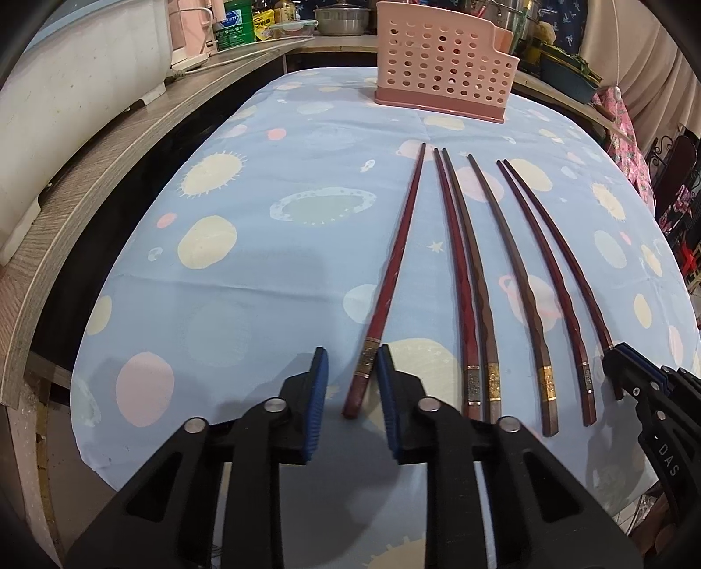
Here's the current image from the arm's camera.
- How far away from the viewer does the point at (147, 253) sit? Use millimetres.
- It's about 164 millimetres away.
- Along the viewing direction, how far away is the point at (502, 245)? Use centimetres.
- It's 16.4 centimetres away.
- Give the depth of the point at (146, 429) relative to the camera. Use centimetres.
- About 10.0 centimetres from the camera.
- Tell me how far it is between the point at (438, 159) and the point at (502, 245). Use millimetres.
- My estimate is 100 millimetres.
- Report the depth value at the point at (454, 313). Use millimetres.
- I'd say 139 millimetres.
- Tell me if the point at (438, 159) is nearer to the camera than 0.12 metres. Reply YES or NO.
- NO
